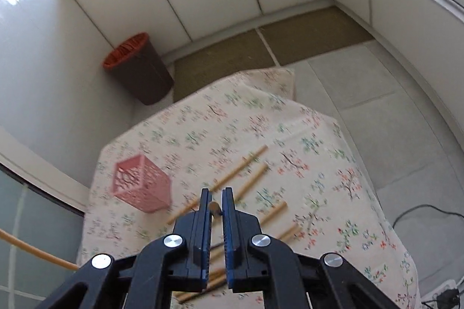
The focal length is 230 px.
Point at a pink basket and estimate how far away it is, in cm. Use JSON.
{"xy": [140, 188], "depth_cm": 37.0}
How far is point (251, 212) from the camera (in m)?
0.37
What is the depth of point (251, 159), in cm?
42.5
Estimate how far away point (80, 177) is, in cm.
70.7
